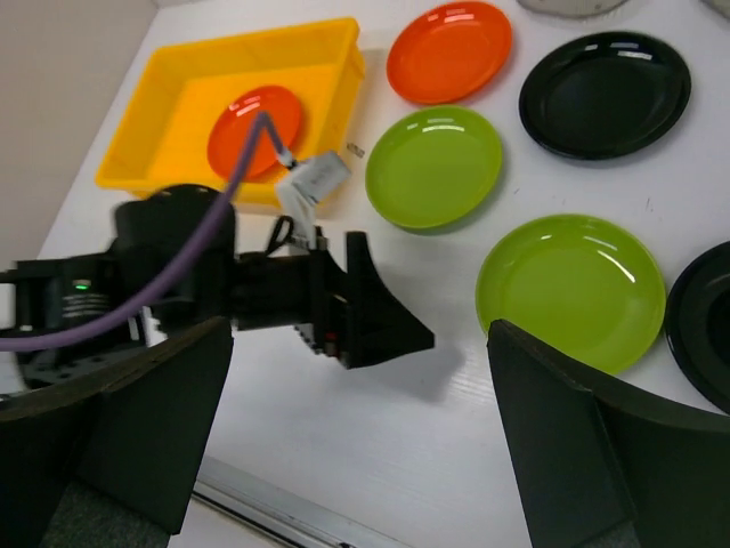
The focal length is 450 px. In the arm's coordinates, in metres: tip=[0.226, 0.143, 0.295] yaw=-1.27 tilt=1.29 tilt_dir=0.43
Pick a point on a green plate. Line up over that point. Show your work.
Green plate: at (572, 279)
Spot straight below the gripper: (500, 407)
Offset right in the image ≈ 0.073 m
Offset up in the image ≈ 0.107 m
Image right, in the arm's axes = (cos(yaw), sin(yaw)) = (cos(-1.27), sin(-1.27)) = (0.296, -0.955)
Image up, in the arm's axes = (-sin(yaw), cos(yaw)) = (0.955, 0.296)
Move = offset right × image right + offset up × image up = 0.073 × (0.296, -0.955) + 0.107 × (0.955, 0.296) = (0.124, -0.038) m
Goal = tip + move = (0.226, 0.143) + (0.124, -0.038) = (0.350, 0.105) m
Length of the move = √(0.124² + (-0.038)²) = 0.130 m
Lined up to begin with (within 0.02 m)? 0.130 ≥ 0.02, so no
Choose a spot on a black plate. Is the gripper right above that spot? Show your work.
Black plate: at (609, 91)
Spot straight below the gripper: (500, 407)
Offset right in the image ≈ 0.137 m
Offset up in the image ≈ 0.296 m
Image right, in the arm's axes = (cos(yaw), sin(yaw)) = (cos(-1.27), sin(-1.27)) = (0.296, -0.955)
Image up, in the arm's axes = (-sin(yaw), cos(yaw)) = (0.955, 0.296)
Move = offset right × image right + offset up × image up = 0.137 × (0.296, -0.955) + 0.296 × (0.955, 0.296) = (0.323, -0.043) m
Goal = tip + move = (0.226, 0.143) + (0.323, -0.043) = (0.549, 0.100) m
Length of the move = √(0.323² + (-0.043)²) = 0.326 m
Lined up (within 0.02 m)? 0.326 ≥ 0.02, so no
